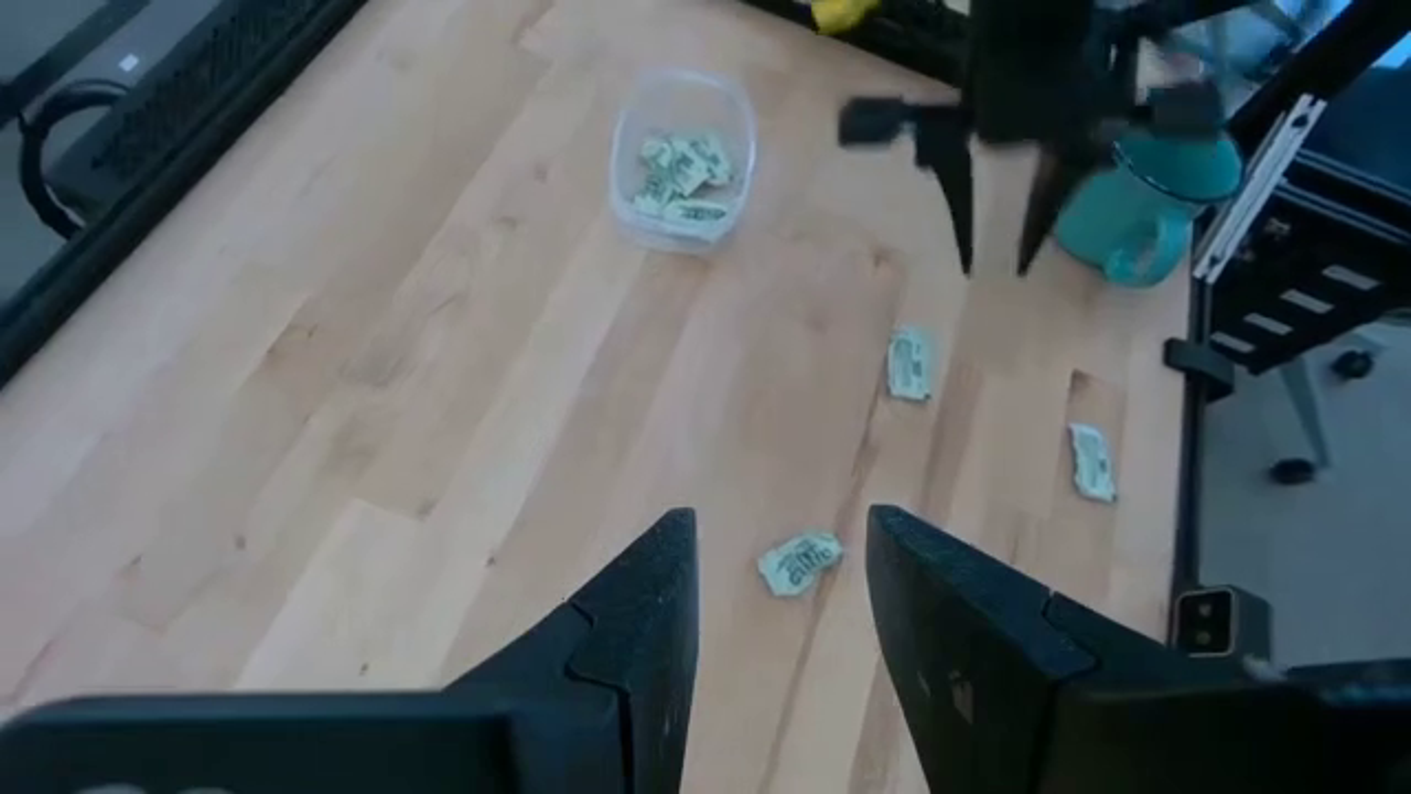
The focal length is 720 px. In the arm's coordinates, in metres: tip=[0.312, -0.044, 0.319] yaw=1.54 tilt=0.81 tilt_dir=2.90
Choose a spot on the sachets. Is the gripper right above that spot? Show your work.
Sachets: pixel (803, 561)
Going straight down, the gripper lands at: (609, 683)
Gap right in the picture ≈ 0.114 m
Gap up in the picture ≈ 0.071 m
Picture right, in the arm's axes = (cos(yaw), sin(yaw)) = (cos(1.54), sin(1.54)) = (0.031, 1.000)
Picture up, in the arm's axes = (-sin(yaw), cos(yaw)) = (-1.000, 0.031)
Move = gap right × picture right + gap up × picture up = 0.114 × (0.031, 1.000) + 0.071 × (-1.000, 0.031) = (-0.067, 0.116) m
Target = tip + move = (0.312, -0.044) + (-0.067, 0.116) = (0.245, 0.072) m
Length of the move = √((-0.067)² + 0.116²) = 0.134 m
Lined up (within 0.02 m)? 0.134 ≥ 0.02, so no
